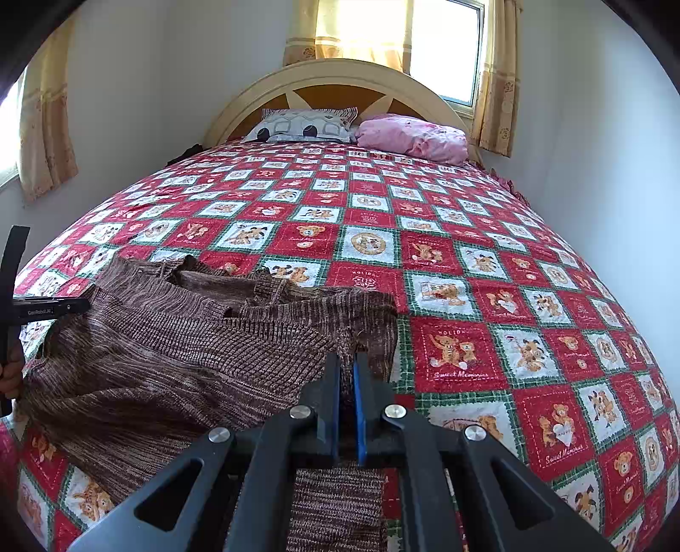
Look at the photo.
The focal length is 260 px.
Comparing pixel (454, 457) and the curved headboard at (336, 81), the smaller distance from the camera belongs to pixel (454, 457).
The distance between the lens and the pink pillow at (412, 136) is 108 centimeters.
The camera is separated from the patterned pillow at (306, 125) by 119 centimeters.
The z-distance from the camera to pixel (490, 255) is 40 centimeters.
